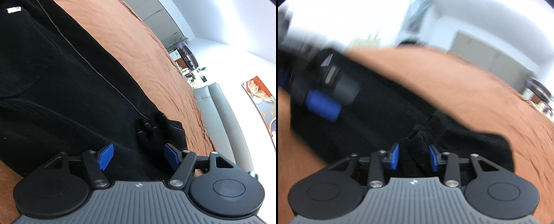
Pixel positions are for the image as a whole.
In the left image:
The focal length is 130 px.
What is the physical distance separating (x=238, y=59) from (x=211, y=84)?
1021 millimetres

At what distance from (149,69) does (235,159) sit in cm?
151.0

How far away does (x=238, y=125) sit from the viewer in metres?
1.364

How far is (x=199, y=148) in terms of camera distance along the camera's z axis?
794 mm

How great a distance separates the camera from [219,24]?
1962 mm

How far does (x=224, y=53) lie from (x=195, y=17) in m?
1.265

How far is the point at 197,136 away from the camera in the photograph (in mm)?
889

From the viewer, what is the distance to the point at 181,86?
116.0 cm

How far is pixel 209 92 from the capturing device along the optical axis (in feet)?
6.173

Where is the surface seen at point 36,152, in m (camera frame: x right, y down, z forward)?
(-0.092, 0.034, 0.083)

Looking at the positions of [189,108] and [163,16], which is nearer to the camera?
[189,108]

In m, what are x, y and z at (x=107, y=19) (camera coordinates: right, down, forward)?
(-0.130, -0.392, 0.409)

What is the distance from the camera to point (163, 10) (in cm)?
268.7

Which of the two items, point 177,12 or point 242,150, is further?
point 177,12

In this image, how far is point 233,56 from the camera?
6.644 feet

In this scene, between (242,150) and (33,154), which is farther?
(242,150)

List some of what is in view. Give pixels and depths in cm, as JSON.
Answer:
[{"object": "grey padded headboard", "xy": [222, 110], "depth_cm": 158.9}, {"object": "rust-brown bed cover", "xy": [138, 44], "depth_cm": 57.7}, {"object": "fan", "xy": [183, 43], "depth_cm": 288.6}]

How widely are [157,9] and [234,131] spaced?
352.8 cm
